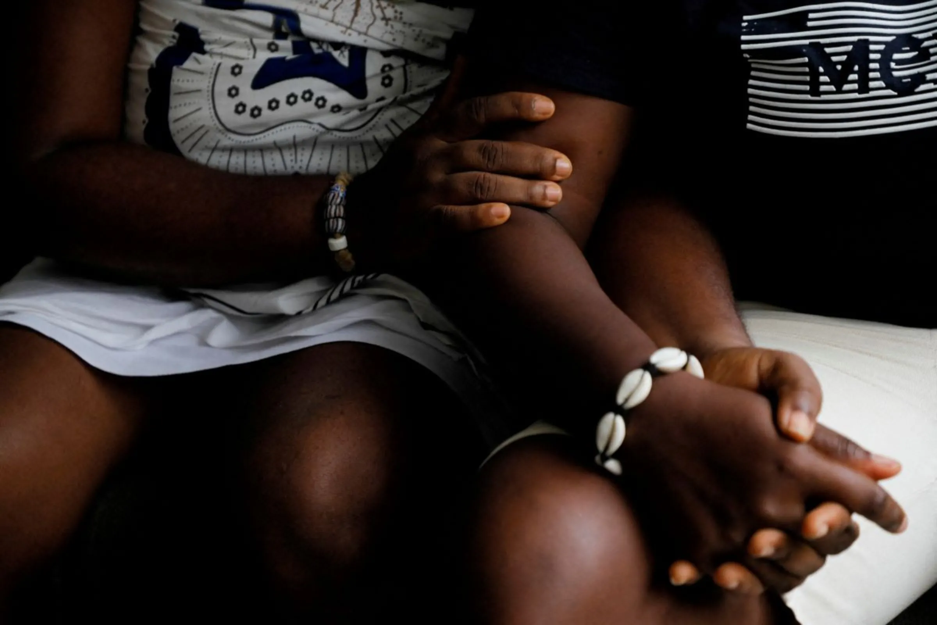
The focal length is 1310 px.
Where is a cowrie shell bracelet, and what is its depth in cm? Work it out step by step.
Pixel: (635, 398)
Edge pixels: (595, 461), (677, 348)
Apparent size = sqrt((677 - 595)^2 + (461 - 348)^2) = 140 px
Actual size ≈ 6.8 cm
Depth = focal length * actual size / apparent size = 1310 * 6.8 / 140 = 63.6 cm
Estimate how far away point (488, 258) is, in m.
0.71
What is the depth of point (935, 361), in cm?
74.1
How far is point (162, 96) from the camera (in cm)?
86.6
